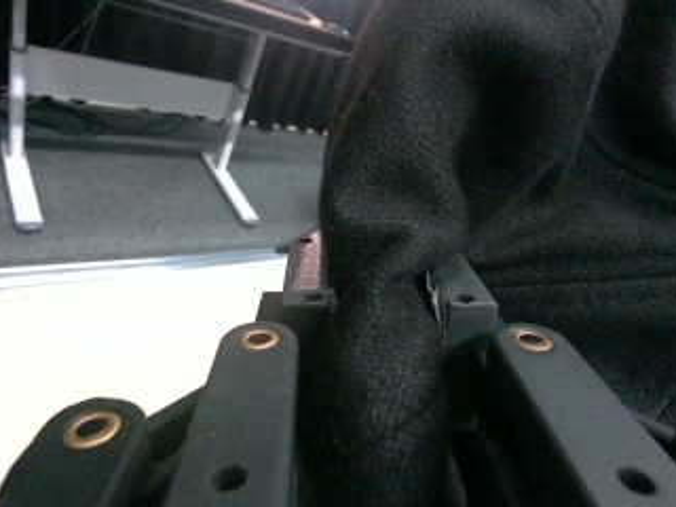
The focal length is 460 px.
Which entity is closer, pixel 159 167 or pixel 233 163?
pixel 159 167

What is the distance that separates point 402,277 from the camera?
8.3 centimetres

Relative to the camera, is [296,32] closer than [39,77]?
Yes

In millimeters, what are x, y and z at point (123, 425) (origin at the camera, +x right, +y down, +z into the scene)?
(-27, 22, 57)

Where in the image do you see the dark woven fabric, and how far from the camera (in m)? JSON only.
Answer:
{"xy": [385, 317], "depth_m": 0.077}

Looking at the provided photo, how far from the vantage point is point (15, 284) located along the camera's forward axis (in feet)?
3.697

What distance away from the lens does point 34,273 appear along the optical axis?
3.835 ft

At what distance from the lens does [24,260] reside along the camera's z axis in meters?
1.187

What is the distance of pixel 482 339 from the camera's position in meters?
0.078

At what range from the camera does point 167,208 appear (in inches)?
63.16

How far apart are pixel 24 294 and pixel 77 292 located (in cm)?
4.7

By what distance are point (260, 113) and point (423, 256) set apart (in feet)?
7.697

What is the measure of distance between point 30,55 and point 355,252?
1661 mm

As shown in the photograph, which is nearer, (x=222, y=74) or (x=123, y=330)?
(x=123, y=330)

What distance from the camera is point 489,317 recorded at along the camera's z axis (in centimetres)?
7.7

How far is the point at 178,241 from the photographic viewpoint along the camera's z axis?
1.490 metres

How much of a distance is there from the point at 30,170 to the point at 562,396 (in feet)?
5.824

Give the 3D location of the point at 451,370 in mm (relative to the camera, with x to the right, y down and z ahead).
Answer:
(19, 20, 80)
